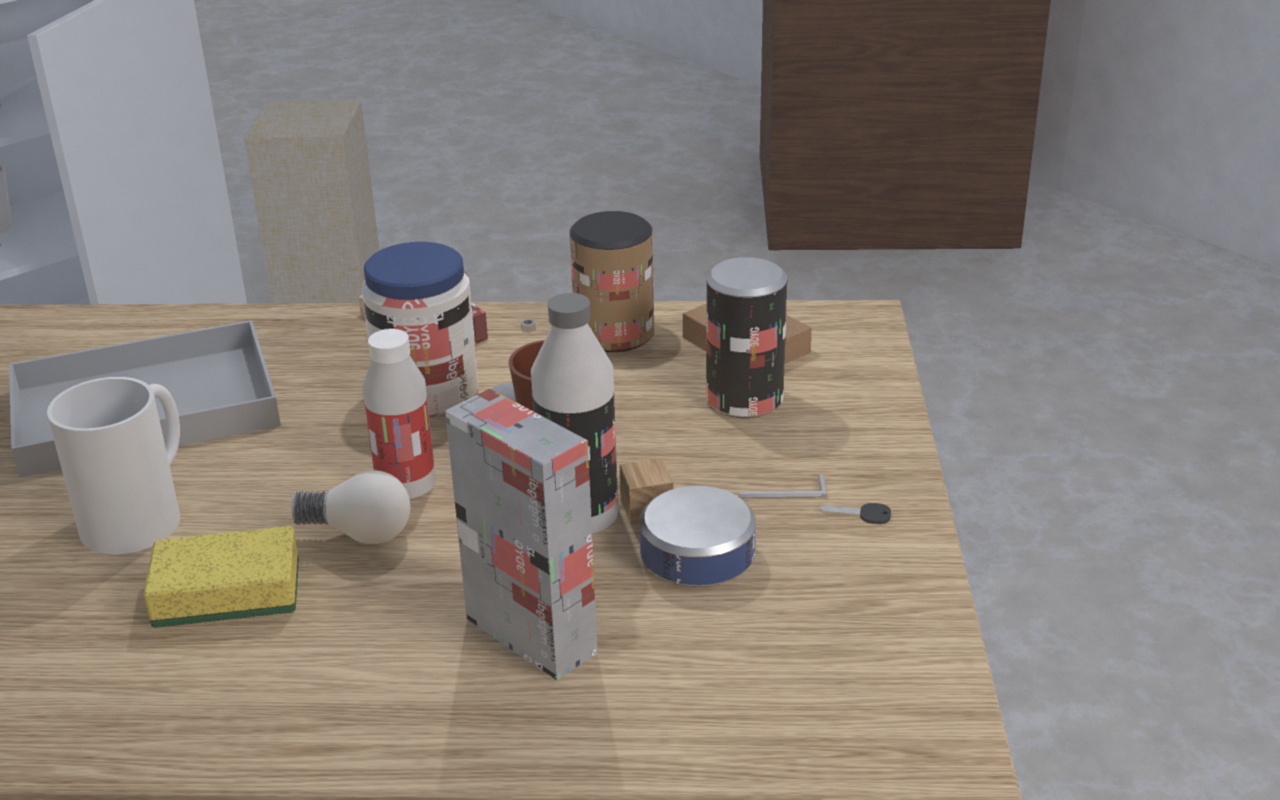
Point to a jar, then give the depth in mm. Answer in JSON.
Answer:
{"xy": [428, 314], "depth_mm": 1251}

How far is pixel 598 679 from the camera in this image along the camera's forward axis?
1.023m

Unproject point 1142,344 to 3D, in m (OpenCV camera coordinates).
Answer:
(1.067, -0.118, 3.267)

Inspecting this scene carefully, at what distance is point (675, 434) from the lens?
1.276 meters

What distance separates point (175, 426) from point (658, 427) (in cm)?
38.8

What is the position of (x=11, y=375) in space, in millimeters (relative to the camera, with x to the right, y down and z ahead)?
(-542, -21, 1326)

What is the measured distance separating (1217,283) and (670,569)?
108.32 inches

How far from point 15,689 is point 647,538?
0.439 metres

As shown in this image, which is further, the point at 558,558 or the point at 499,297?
the point at 499,297

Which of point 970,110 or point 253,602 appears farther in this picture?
point 970,110

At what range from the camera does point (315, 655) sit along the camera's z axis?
41.31 inches

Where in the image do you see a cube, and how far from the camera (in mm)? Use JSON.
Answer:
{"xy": [642, 485], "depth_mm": 1154}

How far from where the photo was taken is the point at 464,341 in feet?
4.225

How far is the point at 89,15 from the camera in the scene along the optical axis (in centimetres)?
209.1

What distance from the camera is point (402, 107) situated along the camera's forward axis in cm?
455.6

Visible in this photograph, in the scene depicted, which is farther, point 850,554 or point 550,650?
point 850,554

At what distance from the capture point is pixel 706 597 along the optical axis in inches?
43.05

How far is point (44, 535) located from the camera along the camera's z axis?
3.852 feet

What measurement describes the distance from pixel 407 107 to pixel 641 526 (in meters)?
3.638
